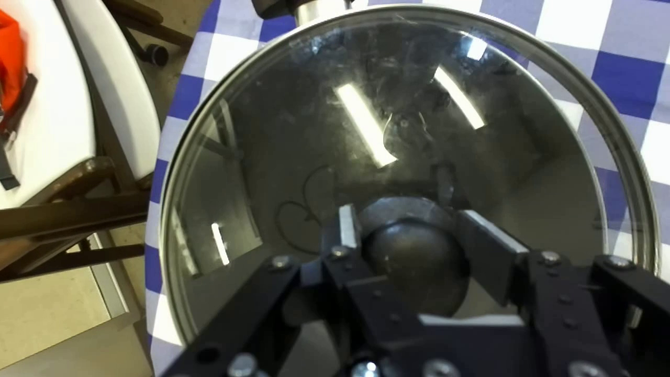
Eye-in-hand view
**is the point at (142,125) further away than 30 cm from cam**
yes

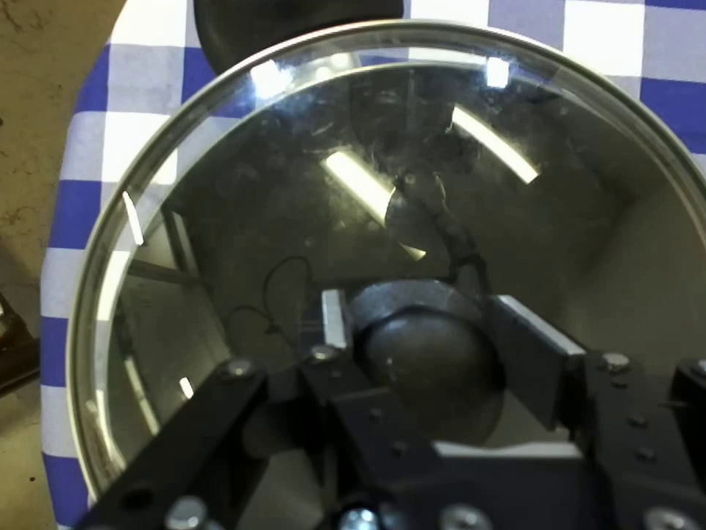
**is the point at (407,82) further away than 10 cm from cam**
yes

